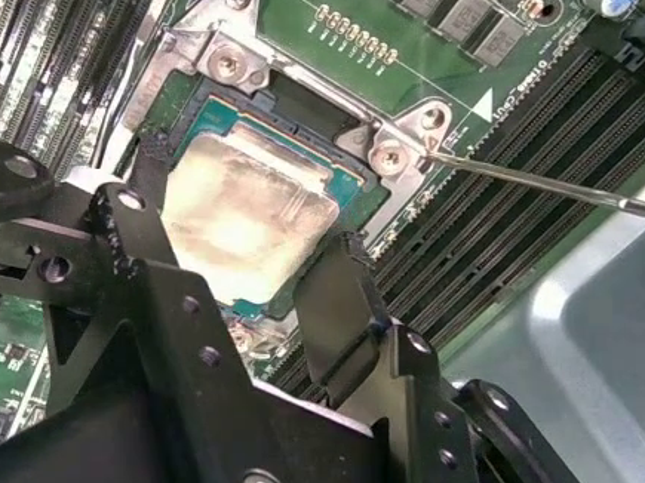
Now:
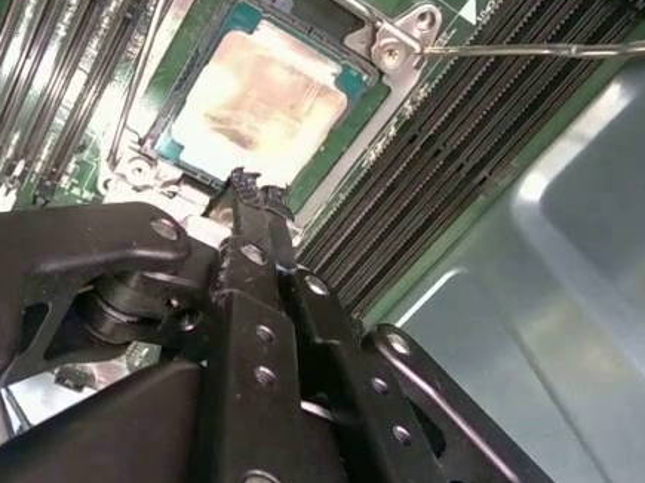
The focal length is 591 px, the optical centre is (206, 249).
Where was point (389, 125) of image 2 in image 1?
[388, 228]
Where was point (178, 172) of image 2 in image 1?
hidden
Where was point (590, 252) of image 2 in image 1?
[624, 396]
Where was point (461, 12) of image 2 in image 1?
[475, 109]
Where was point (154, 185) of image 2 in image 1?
hidden
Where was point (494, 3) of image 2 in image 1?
[514, 99]
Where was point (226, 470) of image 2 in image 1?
on the gripper
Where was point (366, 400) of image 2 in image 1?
on the gripper
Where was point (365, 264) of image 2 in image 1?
hidden
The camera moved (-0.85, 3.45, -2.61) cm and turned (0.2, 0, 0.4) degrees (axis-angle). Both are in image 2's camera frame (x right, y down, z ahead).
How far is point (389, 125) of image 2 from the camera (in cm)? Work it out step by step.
Match in image 1: (388, 228)
Lens distortion: small
With the camera's turn undone = (388, 228) rotated by (-0.2, 0, -0.4) degrees = (388, 229)
Disparity in y = 229 − 125 = 104 px
Pixels from centre = 229 − 249 = -20 px
Depth = (focal length × move down − pixels from centre × move ahead) ÷ disparity = (591 × 3.45 − (-20) × (-2.61)) ÷ 104 = (2038.95 − 52.2) ÷ 104 = 1986.75 ÷ 104 = 19.1 cm
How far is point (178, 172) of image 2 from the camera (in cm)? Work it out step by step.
Match in image 1: hidden, so can't triangulate
Estimated depth ≈ 19.4 cm
